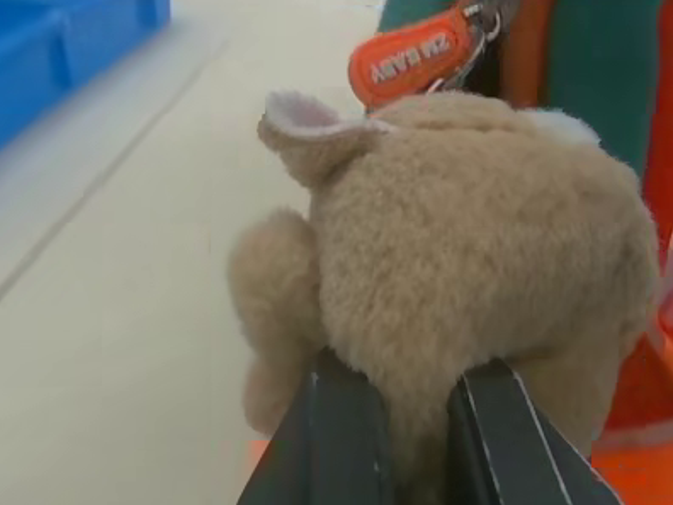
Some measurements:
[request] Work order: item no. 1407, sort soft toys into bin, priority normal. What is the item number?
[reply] Item no. 1407.
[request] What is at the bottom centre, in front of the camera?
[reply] Dark gripper fingers.
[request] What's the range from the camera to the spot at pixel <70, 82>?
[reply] 446mm
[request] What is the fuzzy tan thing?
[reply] A plush toy animal.
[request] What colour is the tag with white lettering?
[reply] The tag is orange.
